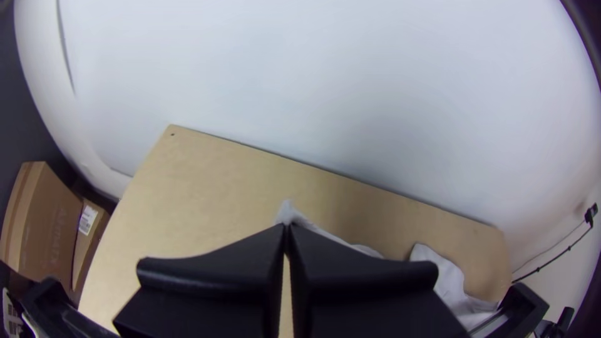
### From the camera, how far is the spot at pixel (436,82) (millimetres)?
263

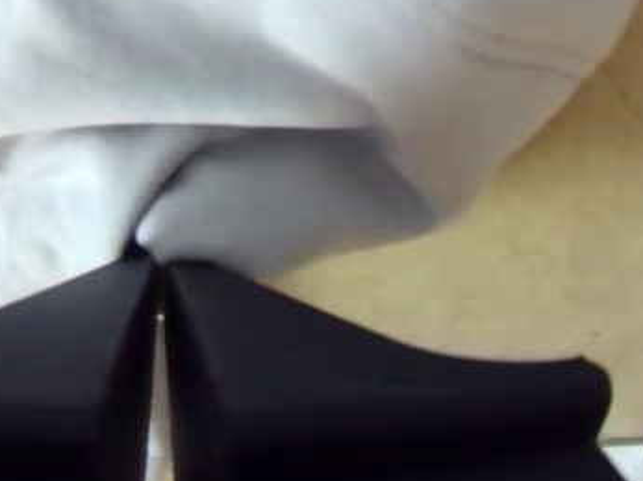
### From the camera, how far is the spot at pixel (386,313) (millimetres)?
143

